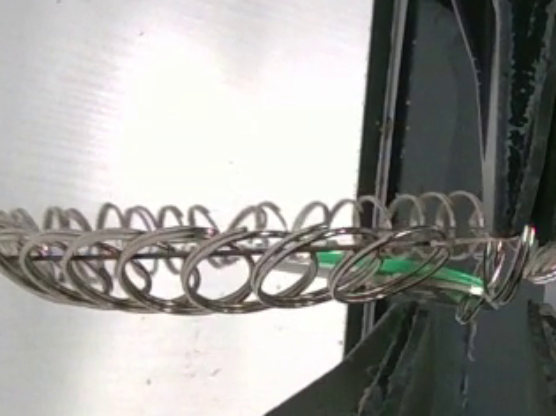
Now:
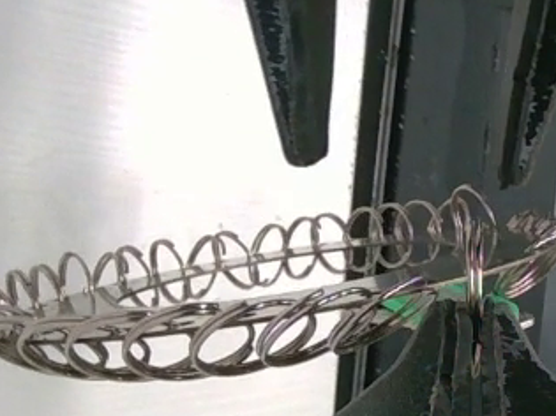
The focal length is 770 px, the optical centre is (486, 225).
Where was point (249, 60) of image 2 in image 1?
[251, 130]
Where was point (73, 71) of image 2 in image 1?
[79, 139]
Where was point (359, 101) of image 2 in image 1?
[356, 170]
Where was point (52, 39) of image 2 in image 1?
[59, 107]
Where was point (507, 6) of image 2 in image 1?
[496, 79]
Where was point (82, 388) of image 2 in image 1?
out of view
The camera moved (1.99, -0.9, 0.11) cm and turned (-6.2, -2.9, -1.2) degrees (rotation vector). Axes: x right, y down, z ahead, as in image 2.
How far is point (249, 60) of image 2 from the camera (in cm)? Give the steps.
In image 1: (251, 130)
Lens distortion: small
Without the rotation = (251, 130) rotated by (6.2, 2.9, 1.2) degrees = (292, 41)
Shift in x = 292 - 249 = 43 px
Pixels from centre = 292 - 486 = -194 px
Depth = (focal length * move right - pixels from centre * move ahead) / shift = (770 * 1.99 - (-194) * 0.11) / 43 = (1532.3 - (-21.34)) / 43 = 1553.64 / 43 = 36.1 cm
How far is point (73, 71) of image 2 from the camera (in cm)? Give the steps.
In image 1: (79, 139)
Lens distortion: small
Without the rotation = (79, 139) rotated by (6.2, 2.9, 1.2) degrees = (123, 48)
Shift in x = 123 - 73 = 50 px
Pixels from centre = 123 - 486 = -363 px
Depth = (focal length * move right - pixels from centre * move ahead) / shift = (770 * 1.99 - (-363) * 0.11) / 50 = (1532.3 - (-39.93)) / 50 = 1572.23 / 50 = 31.4 cm
